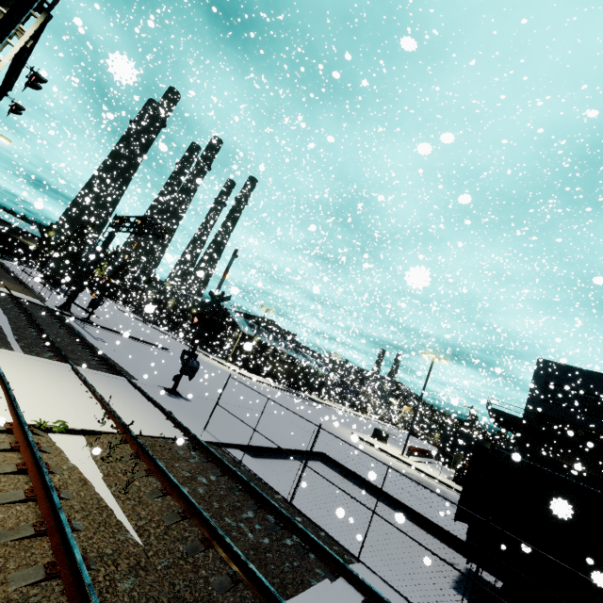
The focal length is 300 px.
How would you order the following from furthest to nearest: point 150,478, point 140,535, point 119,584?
point 150,478, point 140,535, point 119,584

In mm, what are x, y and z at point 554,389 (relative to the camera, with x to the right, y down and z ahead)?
(26194, 9122, 31219)

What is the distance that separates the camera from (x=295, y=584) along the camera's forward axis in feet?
16.0

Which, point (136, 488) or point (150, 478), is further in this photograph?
point (150, 478)

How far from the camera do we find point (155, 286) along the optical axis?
68.1 meters

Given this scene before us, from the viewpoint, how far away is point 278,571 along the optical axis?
5.02 metres

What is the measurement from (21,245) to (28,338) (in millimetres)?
75968

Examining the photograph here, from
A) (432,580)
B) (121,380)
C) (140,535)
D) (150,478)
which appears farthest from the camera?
(121,380)

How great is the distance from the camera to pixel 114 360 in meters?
16.1

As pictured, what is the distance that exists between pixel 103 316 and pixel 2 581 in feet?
118

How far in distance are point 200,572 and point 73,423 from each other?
4661 mm

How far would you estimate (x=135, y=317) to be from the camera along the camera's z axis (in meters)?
57.9

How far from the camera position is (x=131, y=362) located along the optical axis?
17.6 metres

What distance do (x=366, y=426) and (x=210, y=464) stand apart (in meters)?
45.9

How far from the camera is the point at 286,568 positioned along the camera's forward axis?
5191mm

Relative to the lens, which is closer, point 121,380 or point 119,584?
point 119,584

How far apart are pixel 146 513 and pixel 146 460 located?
1.66 m

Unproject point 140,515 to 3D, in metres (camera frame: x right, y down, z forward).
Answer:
(-2.68, 3.58, 5.04)

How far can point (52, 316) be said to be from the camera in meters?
20.3

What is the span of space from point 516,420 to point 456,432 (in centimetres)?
1075

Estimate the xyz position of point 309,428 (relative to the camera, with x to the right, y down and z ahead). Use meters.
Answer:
(0.59, 9.40, 22.36)

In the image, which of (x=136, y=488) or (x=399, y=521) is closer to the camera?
(x=399, y=521)

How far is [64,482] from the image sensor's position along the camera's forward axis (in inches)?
195
